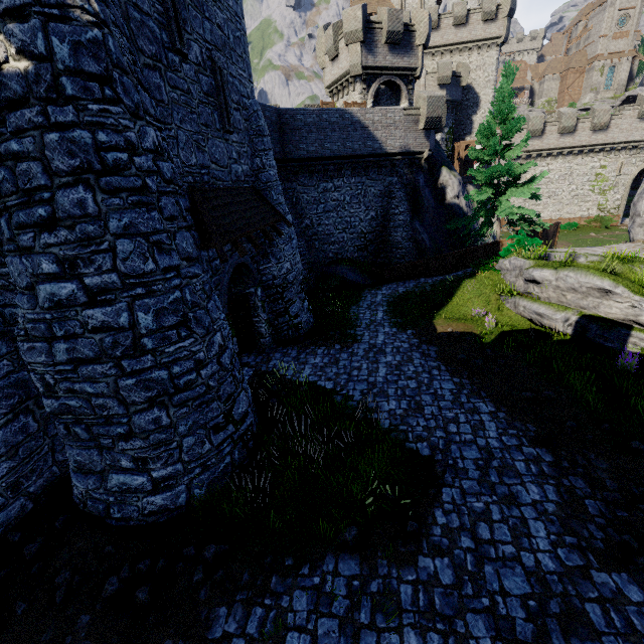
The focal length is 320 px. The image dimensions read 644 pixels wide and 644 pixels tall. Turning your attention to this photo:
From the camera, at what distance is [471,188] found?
26234 mm

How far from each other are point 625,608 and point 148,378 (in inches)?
341

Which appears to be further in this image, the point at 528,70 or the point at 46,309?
the point at 528,70

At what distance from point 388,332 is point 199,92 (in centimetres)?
1088

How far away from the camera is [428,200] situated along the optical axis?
23234 mm

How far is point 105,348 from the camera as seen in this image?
578cm

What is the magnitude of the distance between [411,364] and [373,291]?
30.2ft

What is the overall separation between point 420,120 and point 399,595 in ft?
80.6

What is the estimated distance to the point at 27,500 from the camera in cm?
742

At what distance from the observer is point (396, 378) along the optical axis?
11.0m

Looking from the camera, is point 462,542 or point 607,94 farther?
point 607,94

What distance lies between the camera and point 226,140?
34.0 feet

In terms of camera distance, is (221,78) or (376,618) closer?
(376,618)

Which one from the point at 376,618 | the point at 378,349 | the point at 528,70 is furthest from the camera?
the point at 528,70

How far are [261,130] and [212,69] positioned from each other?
335 cm

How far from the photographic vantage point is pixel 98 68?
16.6 feet

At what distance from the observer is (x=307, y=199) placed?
2094cm

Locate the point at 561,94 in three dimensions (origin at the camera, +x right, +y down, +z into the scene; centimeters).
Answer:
(4980, -4729, 6681)

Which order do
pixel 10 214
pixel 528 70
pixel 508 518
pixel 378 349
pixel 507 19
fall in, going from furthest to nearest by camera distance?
pixel 528 70, pixel 507 19, pixel 378 349, pixel 508 518, pixel 10 214

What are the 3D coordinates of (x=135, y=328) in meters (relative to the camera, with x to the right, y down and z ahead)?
(-3.42, 0.12, 5.89)

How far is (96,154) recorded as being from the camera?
5242 mm

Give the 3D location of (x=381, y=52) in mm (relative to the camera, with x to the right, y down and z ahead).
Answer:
(4271, -19200, 22969)

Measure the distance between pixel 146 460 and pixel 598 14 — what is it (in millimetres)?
98020
